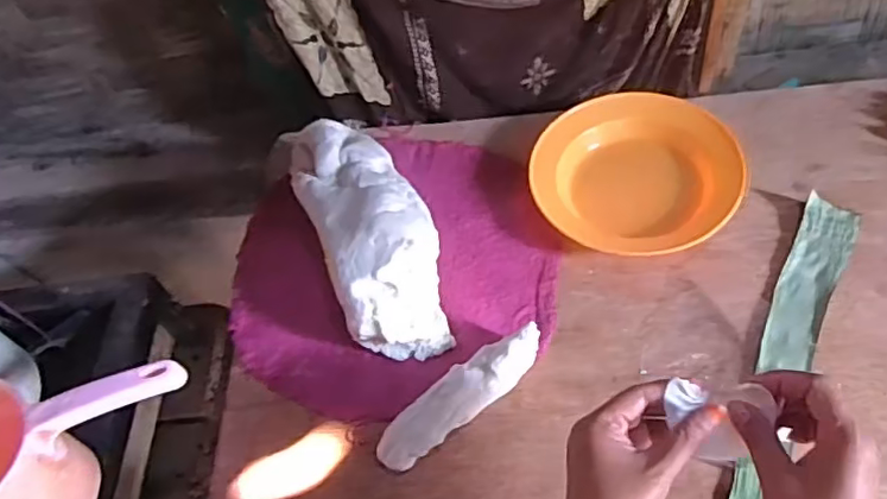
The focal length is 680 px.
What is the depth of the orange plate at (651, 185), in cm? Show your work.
Endpoints: (526, 175), (748, 175)
Physical span ≈ 23.9 cm
Span in the image = 748 - 526 = 222 px
Depth = focal length * physical span / span in the image = 680 * 23.9 / 222 = 73.2 cm
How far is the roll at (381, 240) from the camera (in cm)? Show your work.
Endpoints: (329, 120), (424, 360)
Physical span ≈ 25.6 cm
Span in the image = sqrt((424 - 329)^2 + (360 - 120)^2) = 258 px
Depth = focal length * physical span / span in the image = 680 * 25.6 / 258 = 67.5 cm
